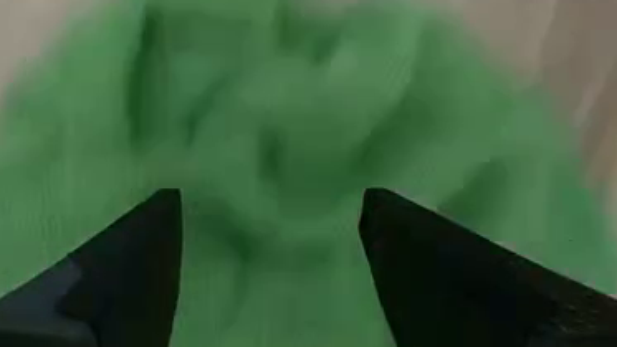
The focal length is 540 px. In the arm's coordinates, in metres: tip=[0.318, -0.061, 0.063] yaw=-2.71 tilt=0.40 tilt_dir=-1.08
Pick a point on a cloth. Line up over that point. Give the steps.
Cloth: at (275, 116)
Going straight down, the gripper lands at: (267, 190)
Error right in the picture ≈ 0.002 m
Error up in the picture ≈ 0.024 m
Picture right, in the arm's axes = (cos(yaw), sin(yaw)) = (cos(-2.71), sin(-2.71)) = (-0.908, -0.418)
Picture up, in the arm's axes = (-sin(yaw), cos(yaw)) = (0.418, -0.908)
Move = error right * picture right + error up * picture up = 0.002 * (-0.908, -0.418) + 0.024 * (0.418, -0.908) = (0.008, -0.023) m
New position = tip + move = (0.318, -0.061) + (0.008, -0.023) = (0.326, -0.084) m
Length of the move = sqrt(0.008^2 + (-0.023)^2) = 0.024 m
Already lined up (within 0.02 m)? 0.024 >= 0.02, so no
